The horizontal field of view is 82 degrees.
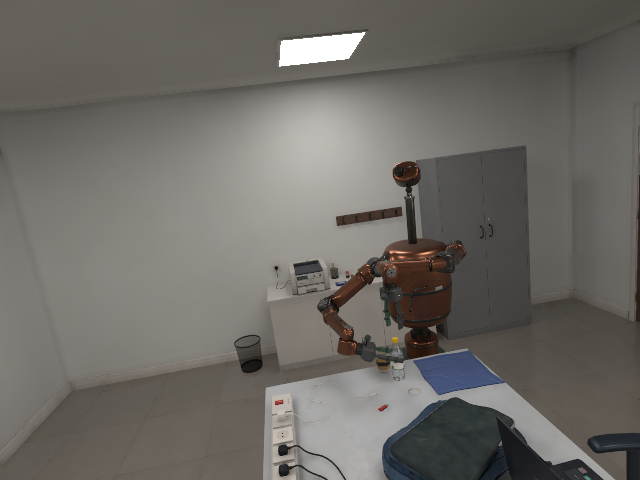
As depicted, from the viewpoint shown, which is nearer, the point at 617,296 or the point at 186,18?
the point at 186,18

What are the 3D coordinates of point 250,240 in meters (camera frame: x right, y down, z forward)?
(-0.700, 0.005, 3.724)

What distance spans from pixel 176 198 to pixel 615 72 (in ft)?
13.900

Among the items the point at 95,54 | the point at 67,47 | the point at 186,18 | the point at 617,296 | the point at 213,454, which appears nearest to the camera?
the point at 186,18

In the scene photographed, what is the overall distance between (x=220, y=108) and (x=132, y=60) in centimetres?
110.1

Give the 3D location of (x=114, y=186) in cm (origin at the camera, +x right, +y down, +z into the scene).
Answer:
(-193.1, -50.3, 347.6)

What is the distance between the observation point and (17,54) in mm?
2080

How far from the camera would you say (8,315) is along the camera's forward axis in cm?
308.9

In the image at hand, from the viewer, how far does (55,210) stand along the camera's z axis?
3447mm

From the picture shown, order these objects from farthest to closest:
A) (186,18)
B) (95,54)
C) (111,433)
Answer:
(111,433)
(95,54)
(186,18)

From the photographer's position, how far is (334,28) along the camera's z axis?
92.52 inches

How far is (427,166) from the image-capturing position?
354.0cm

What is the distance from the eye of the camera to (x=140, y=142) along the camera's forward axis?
3.441 m

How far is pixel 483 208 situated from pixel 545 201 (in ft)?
3.578

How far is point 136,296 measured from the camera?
3.674 m

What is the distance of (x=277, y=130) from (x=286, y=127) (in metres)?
0.092

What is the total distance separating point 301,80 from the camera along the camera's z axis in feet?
11.575

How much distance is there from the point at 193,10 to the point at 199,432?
282.2 cm

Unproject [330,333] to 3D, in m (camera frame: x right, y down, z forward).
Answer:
(0.100, 0.893, 3.534)

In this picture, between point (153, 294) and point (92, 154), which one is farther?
point (153, 294)

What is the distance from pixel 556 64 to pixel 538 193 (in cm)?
132.3

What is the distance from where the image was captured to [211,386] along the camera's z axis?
136.37 inches

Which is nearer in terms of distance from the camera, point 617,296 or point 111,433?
point 111,433
